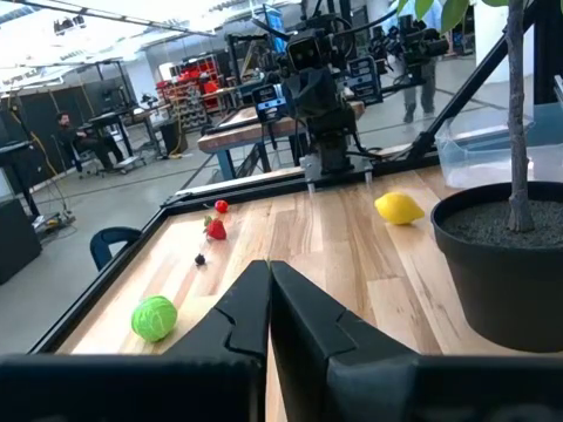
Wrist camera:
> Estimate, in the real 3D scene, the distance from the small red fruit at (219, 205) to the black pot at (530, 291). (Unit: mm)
~534 mm
